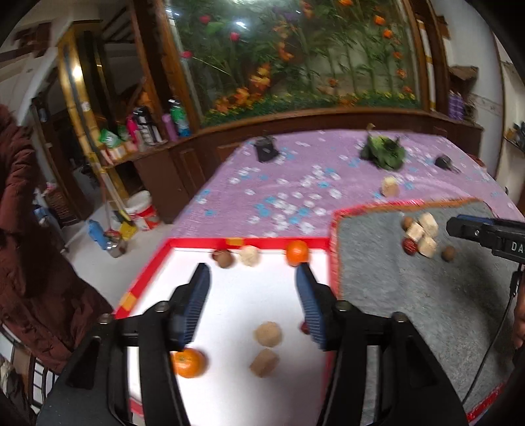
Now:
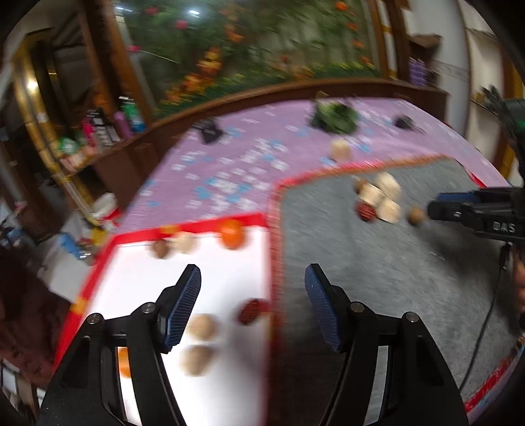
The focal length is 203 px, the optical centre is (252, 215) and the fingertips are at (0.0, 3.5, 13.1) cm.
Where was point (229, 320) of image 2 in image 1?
[293, 329]
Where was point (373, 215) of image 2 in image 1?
[415, 250]
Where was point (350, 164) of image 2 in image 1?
[397, 200]
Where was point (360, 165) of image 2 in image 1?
[405, 202]
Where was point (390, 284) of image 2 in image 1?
[424, 308]
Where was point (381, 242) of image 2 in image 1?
[420, 274]
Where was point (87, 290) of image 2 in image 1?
[137, 287]
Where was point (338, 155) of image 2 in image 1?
[387, 190]
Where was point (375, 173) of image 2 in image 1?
[418, 211]
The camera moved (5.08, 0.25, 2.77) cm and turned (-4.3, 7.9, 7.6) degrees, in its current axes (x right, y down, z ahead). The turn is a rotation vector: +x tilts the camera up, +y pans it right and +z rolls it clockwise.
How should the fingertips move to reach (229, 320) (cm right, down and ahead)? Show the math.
Match in image 1: (293, 329)
Lens distortion: too large to triangulate
Estimated depth: about 16.9 cm
Right of the camera: about -2.2 cm
Down from the camera: about 9.8 cm
From the fingertips = (right, down, depth) - fingertips = (-2.2, 9.8, 16.9) - (0.0, 3.5, 13.1) = (-2.2, 6.3, 3.8) cm
Between the fingers? no
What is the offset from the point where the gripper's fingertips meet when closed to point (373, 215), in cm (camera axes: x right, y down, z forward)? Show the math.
Match in image 1: (415, 250)
Lens distortion: too large to triangulate
Estimated depth: about 20.6 cm
Right of the camera: about 14.0 cm
Down from the camera: about 0.1 cm
From the fingertips = (right, down, depth) - fingertips = (14.0, 0.1, 20.6) - (0.0, 3.5, 13.1) = (14.0, -3.4, 7.5) cm
Between the fingers? no
